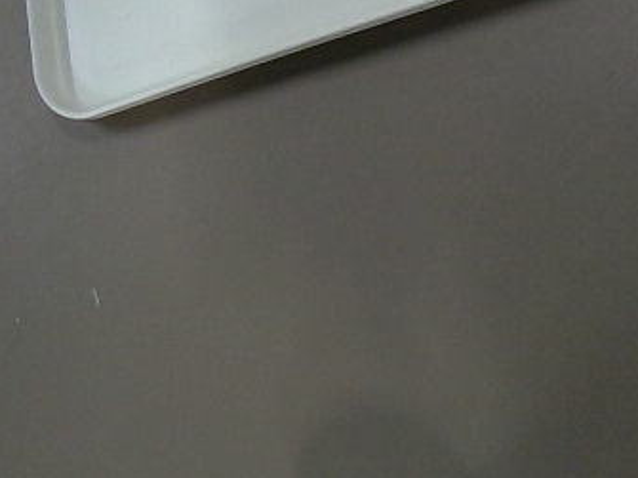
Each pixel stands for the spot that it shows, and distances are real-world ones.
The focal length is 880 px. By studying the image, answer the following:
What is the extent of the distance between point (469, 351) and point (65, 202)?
8.94 inches

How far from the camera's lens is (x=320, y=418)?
38.7cm

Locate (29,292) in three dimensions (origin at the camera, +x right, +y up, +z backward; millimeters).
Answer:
(-151, -28, -465)

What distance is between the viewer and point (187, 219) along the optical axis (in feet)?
1.402

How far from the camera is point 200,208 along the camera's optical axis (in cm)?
42.5

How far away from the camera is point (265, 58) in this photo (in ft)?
1.341

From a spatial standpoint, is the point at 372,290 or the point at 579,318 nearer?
the point at 579,318

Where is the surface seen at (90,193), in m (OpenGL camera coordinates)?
(-0.117, 0.023, -0.455)

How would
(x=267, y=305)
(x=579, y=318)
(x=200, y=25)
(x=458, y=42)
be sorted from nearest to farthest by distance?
(x=579, y=318) < (x=458, y=42) < (x=267, y=305) < (x=200, y=25)

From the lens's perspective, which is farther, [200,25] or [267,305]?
[200,25]

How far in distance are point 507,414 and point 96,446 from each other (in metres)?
0.207

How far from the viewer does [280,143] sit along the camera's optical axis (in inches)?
16.12

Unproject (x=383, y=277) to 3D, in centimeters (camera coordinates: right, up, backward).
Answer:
(2.8, -1.7, -38.1)

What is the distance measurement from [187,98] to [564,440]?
23.7cm

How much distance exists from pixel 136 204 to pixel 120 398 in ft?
0.314

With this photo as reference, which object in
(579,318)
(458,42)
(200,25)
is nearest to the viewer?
(579,318)

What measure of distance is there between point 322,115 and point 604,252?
0.458 ft

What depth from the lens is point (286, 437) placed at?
39.3cm

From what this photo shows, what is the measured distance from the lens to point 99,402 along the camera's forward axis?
1.440 feet

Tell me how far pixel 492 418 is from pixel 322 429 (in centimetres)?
7.6

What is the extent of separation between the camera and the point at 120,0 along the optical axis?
0.457 meters

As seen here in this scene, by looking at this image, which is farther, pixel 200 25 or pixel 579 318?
pixel 200 25

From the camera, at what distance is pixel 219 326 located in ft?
1.357
